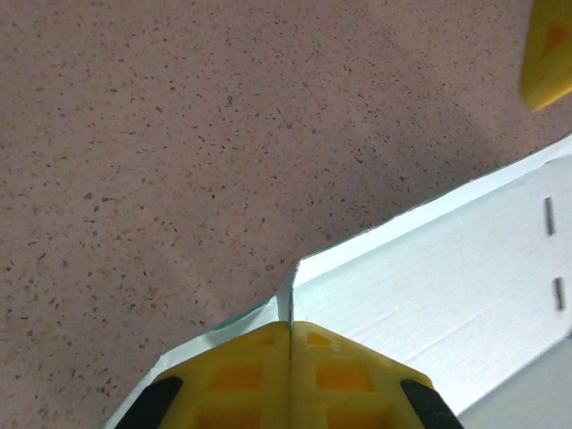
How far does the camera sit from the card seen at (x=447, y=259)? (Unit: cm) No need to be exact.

20

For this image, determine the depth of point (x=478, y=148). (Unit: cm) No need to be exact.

26

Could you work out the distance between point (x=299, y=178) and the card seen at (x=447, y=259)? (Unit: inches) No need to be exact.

4

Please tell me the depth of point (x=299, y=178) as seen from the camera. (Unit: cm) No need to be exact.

22

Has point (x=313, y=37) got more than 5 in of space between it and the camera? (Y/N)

Y.

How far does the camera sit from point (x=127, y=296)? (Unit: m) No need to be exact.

0.17

